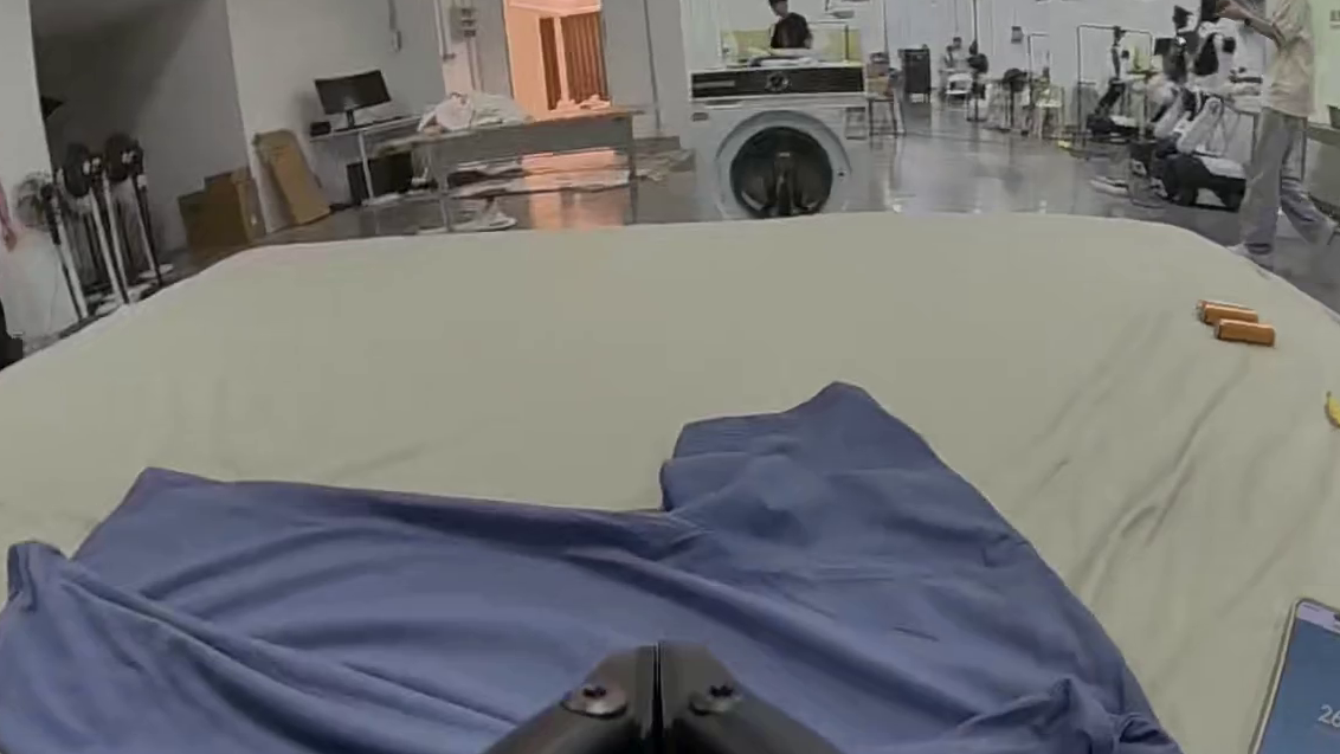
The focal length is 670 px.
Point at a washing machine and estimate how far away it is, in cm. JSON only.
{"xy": [780, 147], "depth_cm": 221.7}
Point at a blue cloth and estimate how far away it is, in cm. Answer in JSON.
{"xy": [244, 677], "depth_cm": 28.8}
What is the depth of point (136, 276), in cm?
426.1
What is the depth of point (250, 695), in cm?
27.9
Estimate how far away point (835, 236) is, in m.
1.002
